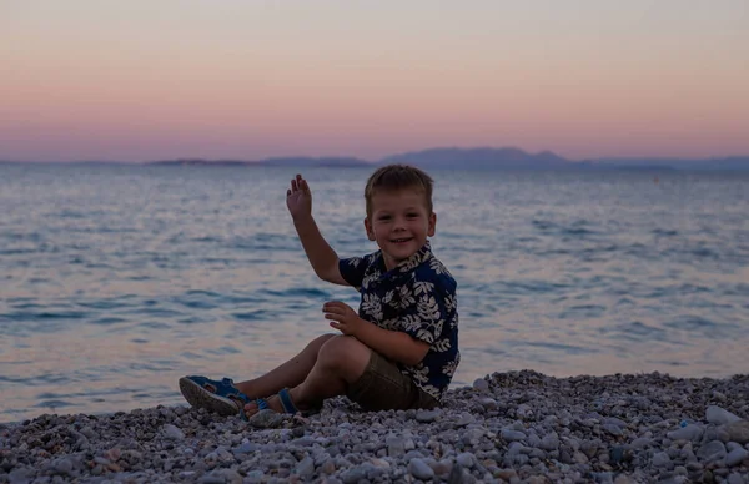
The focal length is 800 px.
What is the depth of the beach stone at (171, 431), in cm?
424.2
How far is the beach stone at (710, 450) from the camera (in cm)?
337.9
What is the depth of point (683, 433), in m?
3.62
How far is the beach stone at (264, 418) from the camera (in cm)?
420.7
